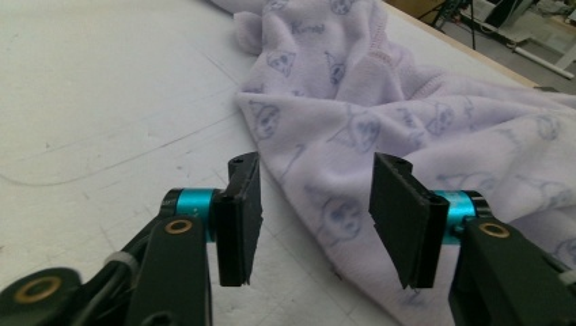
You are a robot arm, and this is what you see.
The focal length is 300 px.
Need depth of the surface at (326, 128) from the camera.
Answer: around 15.3 centimetres
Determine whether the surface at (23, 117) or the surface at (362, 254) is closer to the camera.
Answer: the surface at (362, 254)
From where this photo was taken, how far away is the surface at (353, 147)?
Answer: around 14.7 centimetres
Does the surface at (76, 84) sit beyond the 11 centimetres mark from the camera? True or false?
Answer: true
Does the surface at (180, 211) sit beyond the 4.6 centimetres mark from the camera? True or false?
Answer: true
